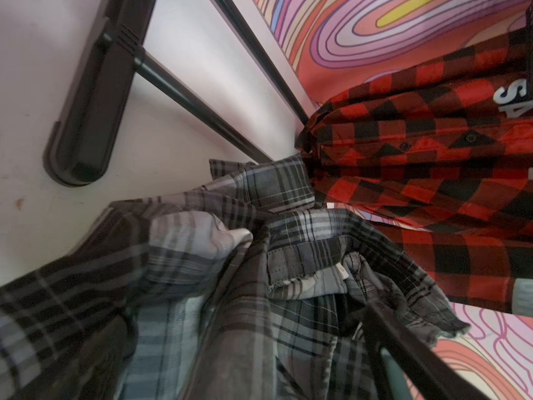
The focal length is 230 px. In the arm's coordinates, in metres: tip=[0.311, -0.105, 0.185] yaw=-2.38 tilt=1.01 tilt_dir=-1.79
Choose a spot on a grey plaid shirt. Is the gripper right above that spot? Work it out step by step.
Grey plaid shirt: at (208, 295)
Spot straight below the gripper: (235, 322)
Error right in the picture ≈ 0.014 m (measured in the arm's xy plane; from this camera angle, the point appears left of the landing spot)
Error up in the picture ≈ 0.000 m
Picture right, in the arm's axes = (cos(yaw), sin(yaw)) = (cos(-2.38), sin(-2.38)) = (-0.724, -0.690)
Picture up, in the arm's axes = (-sin(yaw), cos(yaw)) = (0.690, -0.724)
Move = error right × picture right + error up × picture up = 0.014 × (-0.724, -0.690) + 0.000 × (0.690, -0.724) = (-0.010, -0.010) m
New position = tip + move = (0.311, -0.105) + (-0.010, -0.010) = (0.301, -0.115) m
Length of the move = √((-0.010)² + (-0.010)²) = 0.014 m
Lined up (within 0.02 m)? 0.014 < 0.02, so yes
